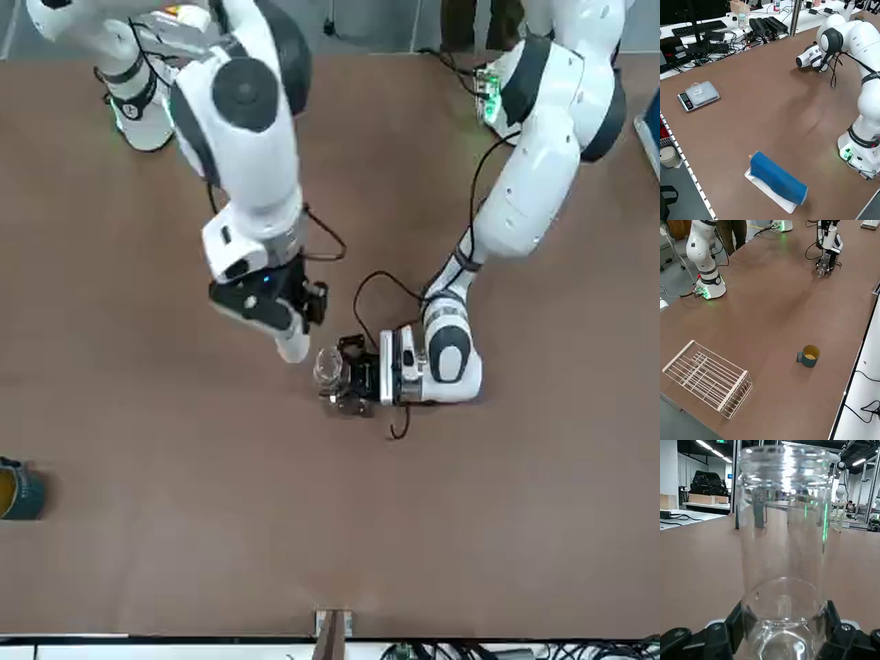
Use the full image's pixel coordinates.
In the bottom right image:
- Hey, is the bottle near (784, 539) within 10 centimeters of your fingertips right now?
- yep
